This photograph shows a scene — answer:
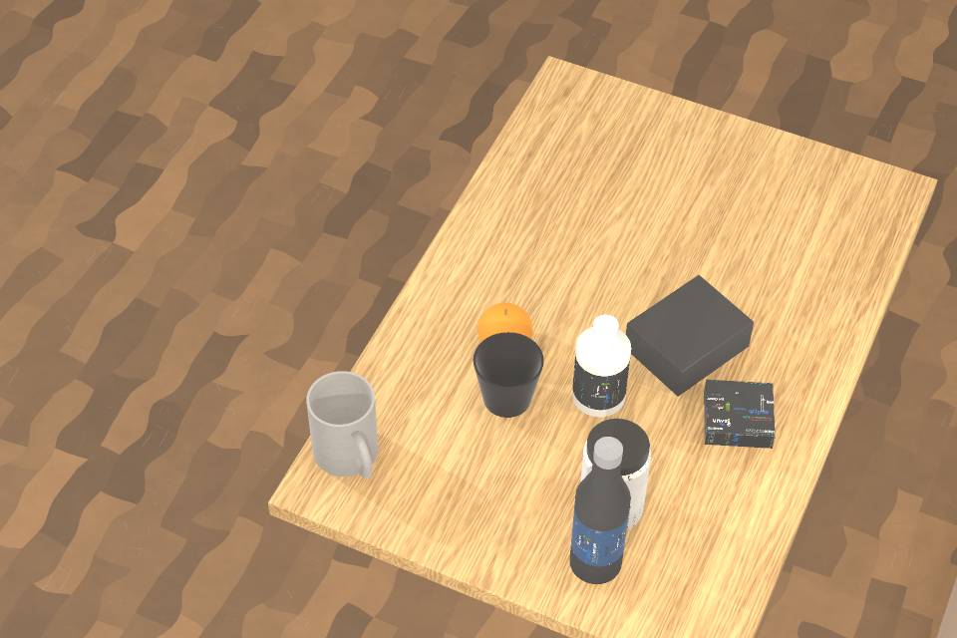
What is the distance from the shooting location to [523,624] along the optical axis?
265.2 centimetres

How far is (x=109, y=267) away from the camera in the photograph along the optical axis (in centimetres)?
308.0

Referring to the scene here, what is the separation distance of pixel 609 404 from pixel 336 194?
119.8cm

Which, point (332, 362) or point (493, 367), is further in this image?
point (332, 362)

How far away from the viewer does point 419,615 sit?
2.660 meters

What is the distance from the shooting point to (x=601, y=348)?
2051 millimetres

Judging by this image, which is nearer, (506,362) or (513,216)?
(506,362)

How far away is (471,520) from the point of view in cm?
204.3

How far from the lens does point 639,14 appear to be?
3494 mm

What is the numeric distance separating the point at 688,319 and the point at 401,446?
38.7 cm

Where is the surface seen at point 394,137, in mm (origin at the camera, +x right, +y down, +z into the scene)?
(-158, -340, 3281)

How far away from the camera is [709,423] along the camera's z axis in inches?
82.60

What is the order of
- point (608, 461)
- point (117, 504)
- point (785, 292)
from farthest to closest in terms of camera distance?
point (117, 504) > point (785, 292) > point (608, 461)

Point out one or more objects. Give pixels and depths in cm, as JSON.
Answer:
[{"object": "bottle", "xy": [600, 516], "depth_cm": 188.1}]

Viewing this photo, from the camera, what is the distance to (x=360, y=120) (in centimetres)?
330.8

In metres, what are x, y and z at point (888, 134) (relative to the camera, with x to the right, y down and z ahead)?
(0.770, -0.347, 3.293)

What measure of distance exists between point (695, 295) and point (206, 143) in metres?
1.364

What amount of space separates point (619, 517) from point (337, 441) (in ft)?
1.144
